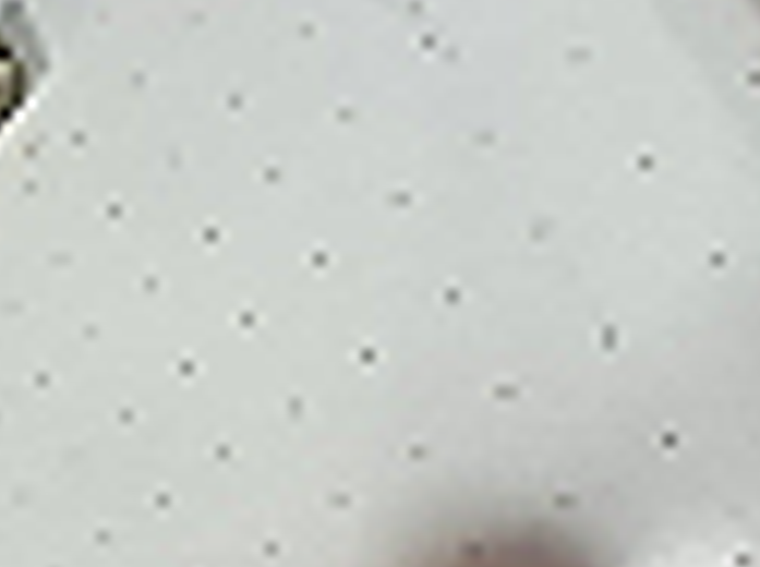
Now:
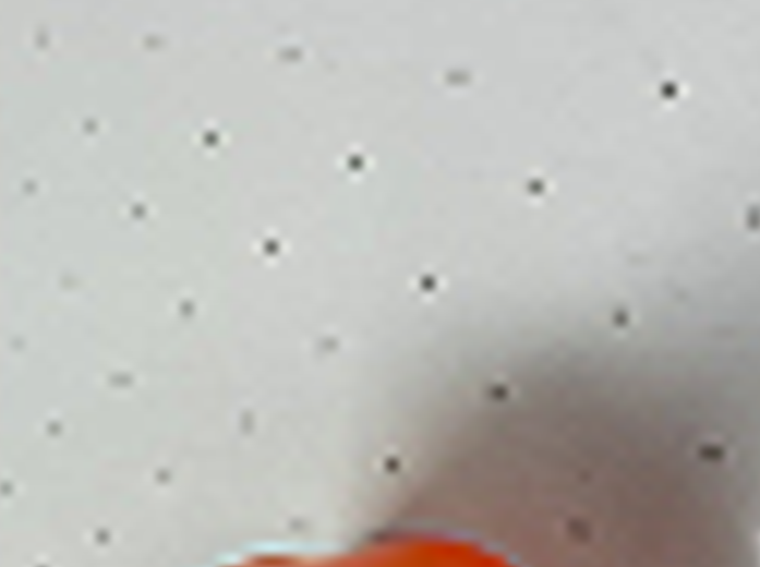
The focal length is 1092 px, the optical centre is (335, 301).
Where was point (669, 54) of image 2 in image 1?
[610, 309]
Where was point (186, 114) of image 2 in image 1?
[231, 294]
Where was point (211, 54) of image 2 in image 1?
[255, 248]
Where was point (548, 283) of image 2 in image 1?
[515, 470]
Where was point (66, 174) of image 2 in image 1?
[126, 326]
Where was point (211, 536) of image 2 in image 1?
out of view
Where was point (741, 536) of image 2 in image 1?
out of view
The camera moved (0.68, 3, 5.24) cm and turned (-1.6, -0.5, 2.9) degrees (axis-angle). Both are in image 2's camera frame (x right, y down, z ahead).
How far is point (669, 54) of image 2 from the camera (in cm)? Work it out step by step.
Match in image 1: (610, 309)
Lens distortion: small
Without the rotation = (610, 309) rotated by (1.6, 0.5, -2.9) degrees = (620, 264)
Parallax in y = 264 - 54 = 210 px
Pixels from centre = 264 - 301 = -37 px
Depth = (focal length * move down - pixels from centre * move ahead) / parallax = (1092 * 3 - (-37) * 5.24) / 210 = (3276 - (-193.88)) / 210 = 3469.88 / 210 = 16.5 cm
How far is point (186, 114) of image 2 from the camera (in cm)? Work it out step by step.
Match in image 1: (231, 294)
Lens distortion: small
Without the rotation = (231, 294) rotated by (1.6, 0.5, -2.9) degrees = (240, 269)
Parallax in y = 269 - 114 = 155 px
Pixels from centre = 269 - 301 = -32 px
Depth = (focal length * move down - pixels from centre * move ahead) / parallax = (1092 * 3 - (-32) * 5.24) / 155 = (3276 - (-167.68)) / 155 = 3443.68 / 155 = 22.2 cm
